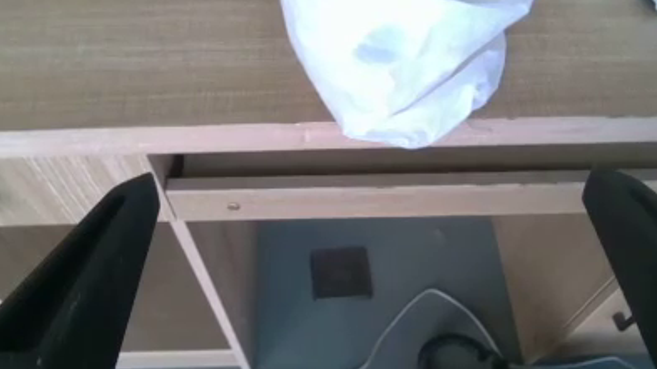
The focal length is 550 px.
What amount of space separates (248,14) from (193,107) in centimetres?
10.8

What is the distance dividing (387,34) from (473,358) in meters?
0.84

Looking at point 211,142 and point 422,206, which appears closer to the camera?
point 211,142

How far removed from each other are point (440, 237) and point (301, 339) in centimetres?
35.6

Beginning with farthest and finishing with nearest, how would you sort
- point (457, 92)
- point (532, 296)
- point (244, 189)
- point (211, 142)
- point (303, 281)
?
point (303, 281), point (532, 296), point (244, 189), point (211, 142), point (457, 92)

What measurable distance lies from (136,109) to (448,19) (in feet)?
0.73

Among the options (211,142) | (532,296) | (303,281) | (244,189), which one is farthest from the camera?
(303,281)

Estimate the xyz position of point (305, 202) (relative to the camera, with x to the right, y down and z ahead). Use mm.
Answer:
(-21, 18, 499)

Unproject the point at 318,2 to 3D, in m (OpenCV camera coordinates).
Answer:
(-0.006, -0.099, 0.305)

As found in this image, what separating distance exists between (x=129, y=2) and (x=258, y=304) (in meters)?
0.70

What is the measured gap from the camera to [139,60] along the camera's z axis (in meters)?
0.42

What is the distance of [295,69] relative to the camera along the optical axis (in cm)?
41.4

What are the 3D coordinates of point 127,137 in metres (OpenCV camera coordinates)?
(-0.141, -0.032, 0.384)

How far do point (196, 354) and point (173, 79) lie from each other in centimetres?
64.6

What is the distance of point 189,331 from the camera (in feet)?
3.00

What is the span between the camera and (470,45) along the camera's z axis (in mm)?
334

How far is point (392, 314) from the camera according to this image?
1039 mm

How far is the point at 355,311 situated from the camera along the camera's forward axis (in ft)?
3.42

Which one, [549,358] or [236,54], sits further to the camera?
[549,358]

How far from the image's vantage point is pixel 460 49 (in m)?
0.33

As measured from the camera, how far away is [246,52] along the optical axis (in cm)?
42.5

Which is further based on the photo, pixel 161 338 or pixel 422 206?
pixel 161 338

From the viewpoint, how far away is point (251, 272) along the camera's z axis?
1.00m
